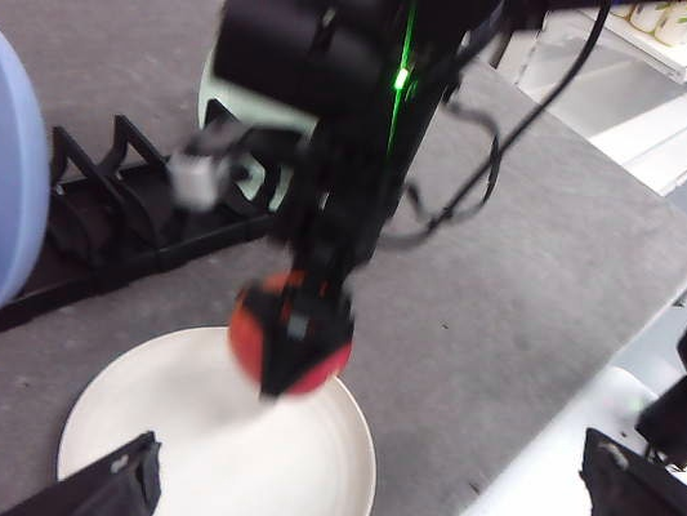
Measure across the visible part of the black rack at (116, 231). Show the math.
True size ≈ 13.1 cm
Edge pixels: (53, 135), (110, 290)
Apparent size = sqrt((110 - 53)^2 + (290 - 135)^2) = 165 px
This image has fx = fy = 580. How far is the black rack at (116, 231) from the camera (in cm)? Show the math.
Depth = focal length * true size / apparent size = 580 * 13.1 / 165 = 46.0 cm
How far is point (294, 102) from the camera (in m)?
0.289
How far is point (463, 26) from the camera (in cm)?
28.2
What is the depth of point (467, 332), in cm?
57.3
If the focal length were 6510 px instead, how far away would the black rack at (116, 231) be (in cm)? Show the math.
Depth = focal length * true size / apparent size = 6510 * 13.1 / 165 = 516.9 cm
